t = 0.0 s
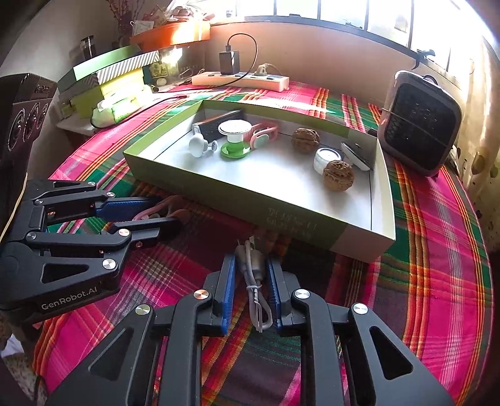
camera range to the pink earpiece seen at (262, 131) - 202 mm.
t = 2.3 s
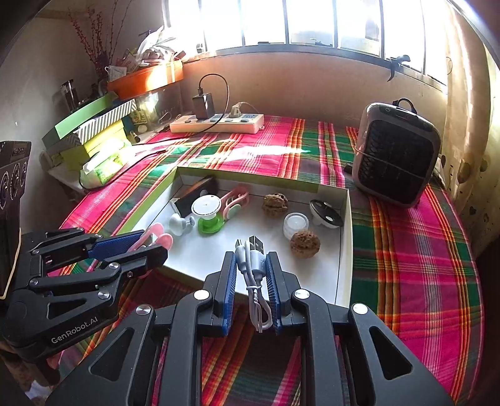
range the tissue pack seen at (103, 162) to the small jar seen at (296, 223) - 408 mm.
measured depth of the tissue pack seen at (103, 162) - 325 mm.
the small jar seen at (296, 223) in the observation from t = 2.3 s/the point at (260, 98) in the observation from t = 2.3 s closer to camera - The small jar seen at (296, 223) in the observation from t = 2.3 s.
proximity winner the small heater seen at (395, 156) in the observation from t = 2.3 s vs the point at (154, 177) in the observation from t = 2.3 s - The small heater seen at (395, 156) in the observation from t = 2.3 s.
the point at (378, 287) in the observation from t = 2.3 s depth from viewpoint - 152 mm.
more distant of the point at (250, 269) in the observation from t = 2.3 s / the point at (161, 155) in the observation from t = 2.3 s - The point at (161, 155) in the observation from t = 2.3 s.
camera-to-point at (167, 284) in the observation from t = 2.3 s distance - 178 mm.
